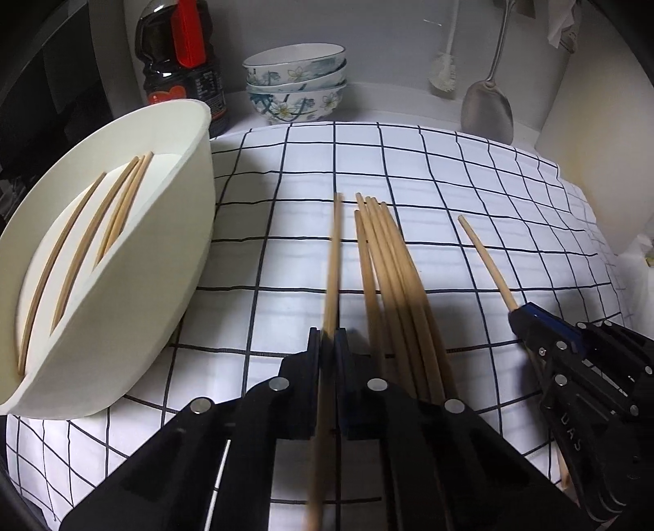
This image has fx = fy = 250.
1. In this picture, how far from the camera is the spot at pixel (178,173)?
roughly 8.0 cm
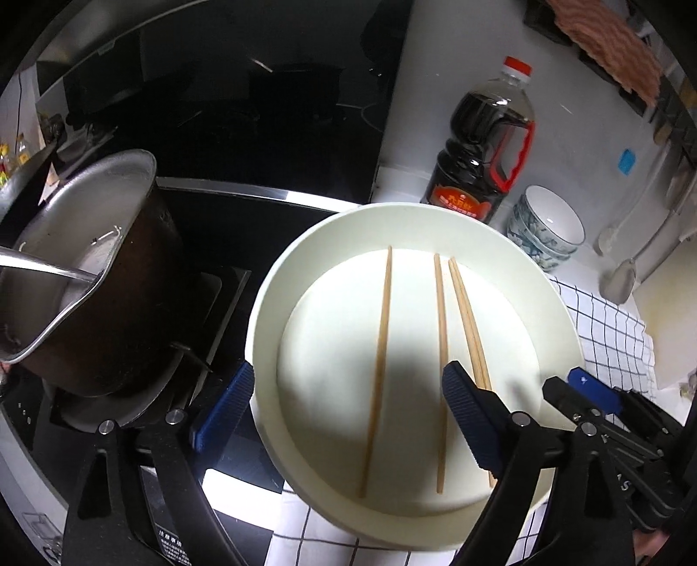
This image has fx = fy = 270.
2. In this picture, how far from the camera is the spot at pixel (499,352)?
roughly 23.1 cm
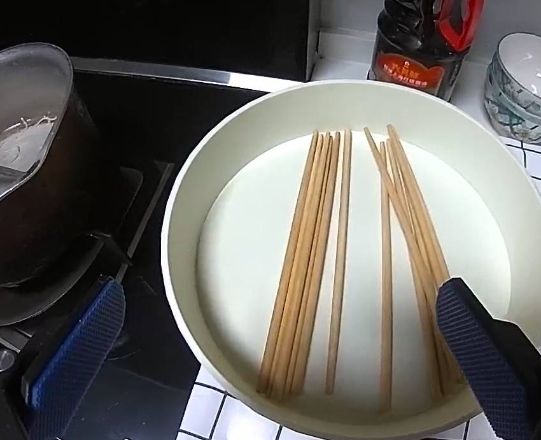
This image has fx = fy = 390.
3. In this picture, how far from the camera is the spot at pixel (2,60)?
roughly 26.6 cm
